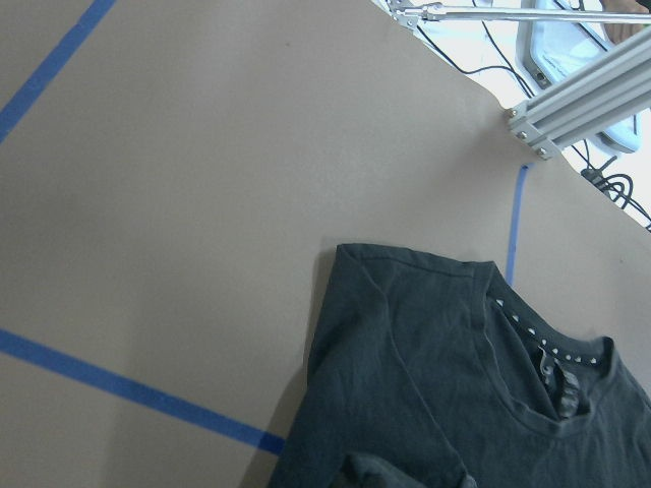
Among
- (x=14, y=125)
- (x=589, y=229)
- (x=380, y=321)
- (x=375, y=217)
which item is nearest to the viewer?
(x=14, y=125)

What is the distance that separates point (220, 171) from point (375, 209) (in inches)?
5.17

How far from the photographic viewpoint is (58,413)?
236 millimetres

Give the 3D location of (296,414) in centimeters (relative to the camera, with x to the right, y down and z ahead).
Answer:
(-1.8, 10.5, 29.6)

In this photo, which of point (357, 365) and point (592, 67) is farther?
point (592, 67)

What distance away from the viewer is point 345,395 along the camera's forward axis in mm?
320

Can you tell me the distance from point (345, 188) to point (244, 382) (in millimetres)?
169

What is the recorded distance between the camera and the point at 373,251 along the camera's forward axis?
36.9cm

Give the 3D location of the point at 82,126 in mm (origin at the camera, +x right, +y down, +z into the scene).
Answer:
(-146, -72, 283)

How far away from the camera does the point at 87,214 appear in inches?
10.66

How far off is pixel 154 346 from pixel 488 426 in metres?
0.269

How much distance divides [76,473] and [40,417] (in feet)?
0.109

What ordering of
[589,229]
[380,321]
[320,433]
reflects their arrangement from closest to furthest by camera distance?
[320,433], [380,321], [589,229]

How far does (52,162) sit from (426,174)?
11.68 inches

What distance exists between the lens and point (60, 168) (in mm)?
270

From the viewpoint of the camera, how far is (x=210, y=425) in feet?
0.895

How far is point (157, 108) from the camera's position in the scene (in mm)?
311

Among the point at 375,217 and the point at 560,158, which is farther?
the point at 560,158

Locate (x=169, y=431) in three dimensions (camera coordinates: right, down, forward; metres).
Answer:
(-0.086, 0.102, 0.260)

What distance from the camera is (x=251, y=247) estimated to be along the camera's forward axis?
31.9cm

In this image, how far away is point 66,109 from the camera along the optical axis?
281 mm

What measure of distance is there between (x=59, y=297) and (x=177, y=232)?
0.075m

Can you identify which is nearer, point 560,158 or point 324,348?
point 324,348
